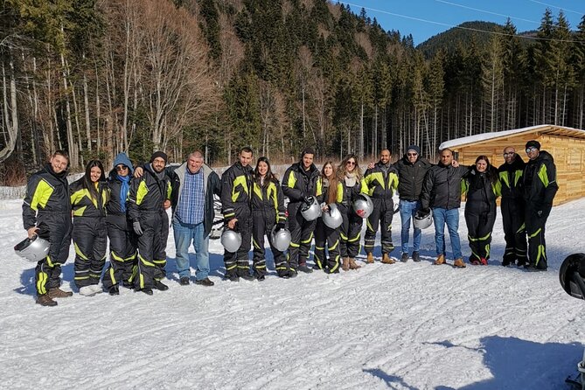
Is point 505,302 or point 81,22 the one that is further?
point 81,22

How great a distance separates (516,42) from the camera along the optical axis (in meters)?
49.2

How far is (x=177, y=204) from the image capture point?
6.48 metres

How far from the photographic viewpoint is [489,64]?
47.7 metres

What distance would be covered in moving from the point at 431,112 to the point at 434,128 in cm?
263

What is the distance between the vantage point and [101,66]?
1153 inches

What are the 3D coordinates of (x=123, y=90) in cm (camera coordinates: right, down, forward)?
(-1219, -755, 3070)

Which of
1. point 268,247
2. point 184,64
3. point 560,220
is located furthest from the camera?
point 184,64

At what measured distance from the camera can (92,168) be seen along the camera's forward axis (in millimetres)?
6086

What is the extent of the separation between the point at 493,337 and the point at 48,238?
554cm

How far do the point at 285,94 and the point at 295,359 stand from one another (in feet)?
183

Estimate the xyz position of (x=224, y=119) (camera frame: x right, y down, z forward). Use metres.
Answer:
(-6.74, -7.48, 42.03)

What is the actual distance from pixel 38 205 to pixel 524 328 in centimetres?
609

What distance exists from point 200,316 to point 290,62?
200ft

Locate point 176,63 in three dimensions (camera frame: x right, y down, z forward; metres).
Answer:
(-8.32, -9.42, 30.44)

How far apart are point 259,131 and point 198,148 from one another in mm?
9588

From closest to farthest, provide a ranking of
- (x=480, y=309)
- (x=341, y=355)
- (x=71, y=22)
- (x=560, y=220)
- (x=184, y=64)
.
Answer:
(x=341, y=355)
(x=480, y=309)
(x=560, y=220)
(x=71, y=22)
(x=184, y=64)

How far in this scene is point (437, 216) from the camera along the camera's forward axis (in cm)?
752

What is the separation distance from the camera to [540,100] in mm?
50125

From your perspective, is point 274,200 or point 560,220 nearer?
point 274,200

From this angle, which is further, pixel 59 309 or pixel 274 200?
pixel 274 200

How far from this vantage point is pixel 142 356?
4.06 meters

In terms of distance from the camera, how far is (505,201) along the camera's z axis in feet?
24.1
